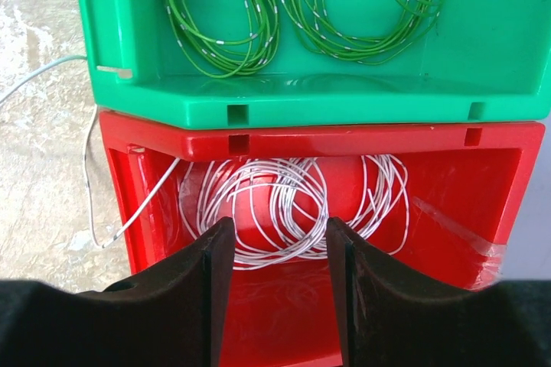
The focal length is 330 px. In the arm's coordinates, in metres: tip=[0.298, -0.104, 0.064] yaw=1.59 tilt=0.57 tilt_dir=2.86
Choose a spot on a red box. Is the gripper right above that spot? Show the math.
Red box: at (467, 160)
Going straight down, the gripper lands at: (265, 185)
Error right in the picture ≈ 0.093 m
Error up in the picture ≈ 0.023 m
Picture right, in the arm's axes = (cos(yaw), sin(yaw)) = (cos(1.59), sin(1.59)) = (-0.019, 1.000)
Picture up, in the arm's axes = (-sin(yaw), cos(yaw)) = (-1.000, -0.019)
Move = error right · picture right + error up · picture up = 0.093 · (-0.019, 1.000) + 0.023 · (-1.000, -0.019) = (-0.025, 0.093) m
Target = tip + move = (0.298, -0.104) + (-0.025, 0.093) = (0.273, -0.011) m
Length of the move = √((-0.025)² + 0.093²) = 0.096 m
Lined up (within 0.02 m)? 0.096 ≥ 0.02, so no
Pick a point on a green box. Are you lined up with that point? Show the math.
Green box: at (479, 72)
Going straight down, the gripper lands at: (265, 185)
Error right in the picture ≈ 0.095 m
Error up in the picture ≈ 0.064 m
Picture right, in the arm's axes = (cos(yaw), sin(yaw)) = (cos(1.59), sin(1.59)) = (-0.019, 1.000)
Picture up, in the arm's axes = (-sin(yaw), cos(yaw)) = (-1.000, -0.019)
Move = error right · picture right + error up · picture up = 0.095 · (-0.019, 1.000) + 0.064 · (-1.000, -0.019) = (-0.066, 0.094) m
Target = tip + move = (0.298, -0.104) + (-0.066, 0.094) = (0.232, -0.010) m
Length of the move = √((-0.066)² + 0.094²) = 0.115 m
Lined up (within 0.02 m)? 0.115 ≥ 0.02, so no
